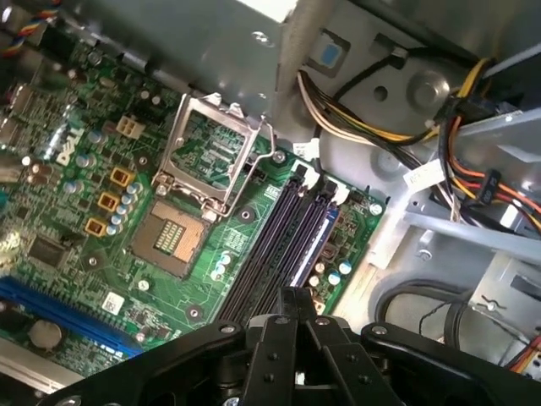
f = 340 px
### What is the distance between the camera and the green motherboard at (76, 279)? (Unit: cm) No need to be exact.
about 22 cm

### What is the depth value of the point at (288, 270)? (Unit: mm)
about 217 mm

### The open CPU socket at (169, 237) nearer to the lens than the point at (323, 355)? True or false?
false

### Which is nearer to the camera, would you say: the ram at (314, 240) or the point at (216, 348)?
the point at (216, 348)

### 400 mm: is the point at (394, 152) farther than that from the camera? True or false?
false

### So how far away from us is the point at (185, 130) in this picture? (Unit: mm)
about 213 mm

